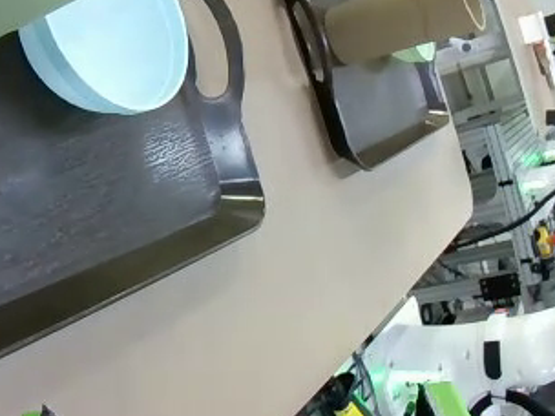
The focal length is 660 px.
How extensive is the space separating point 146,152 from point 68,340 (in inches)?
5.34

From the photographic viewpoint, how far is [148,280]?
370mm

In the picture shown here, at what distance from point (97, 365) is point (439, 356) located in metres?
0.704

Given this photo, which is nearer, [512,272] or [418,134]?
[418,134]

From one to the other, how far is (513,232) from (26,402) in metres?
2.223

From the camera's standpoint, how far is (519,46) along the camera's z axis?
2298mm

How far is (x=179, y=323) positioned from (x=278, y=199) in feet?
0.554

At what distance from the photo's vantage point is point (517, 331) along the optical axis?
0.913 metres

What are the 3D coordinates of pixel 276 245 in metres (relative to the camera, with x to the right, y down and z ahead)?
(0.000, 0.031, 0.545)

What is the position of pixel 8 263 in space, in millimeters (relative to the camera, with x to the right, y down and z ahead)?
(-136, 29, 317)

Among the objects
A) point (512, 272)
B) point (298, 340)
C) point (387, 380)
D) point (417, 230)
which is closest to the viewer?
point (298, 340)

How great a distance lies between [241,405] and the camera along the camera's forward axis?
46.6cm

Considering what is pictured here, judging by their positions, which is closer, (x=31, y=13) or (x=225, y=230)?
(x=31, y=13)

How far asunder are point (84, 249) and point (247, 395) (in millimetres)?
181

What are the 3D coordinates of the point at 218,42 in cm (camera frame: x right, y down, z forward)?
(-4.7, -13.6, 53.2)

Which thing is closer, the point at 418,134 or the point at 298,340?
the point at 298,340

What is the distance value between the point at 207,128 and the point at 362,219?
268mm

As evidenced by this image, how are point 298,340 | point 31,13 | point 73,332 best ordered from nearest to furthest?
point 31,13, point 73,332, point 298,340

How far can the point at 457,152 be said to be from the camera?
3.466 feet

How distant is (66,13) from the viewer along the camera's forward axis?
0.311m

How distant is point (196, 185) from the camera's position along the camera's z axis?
460 millimetres

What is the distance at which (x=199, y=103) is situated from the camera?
18.77 inches

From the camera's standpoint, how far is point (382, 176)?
0.768 meters
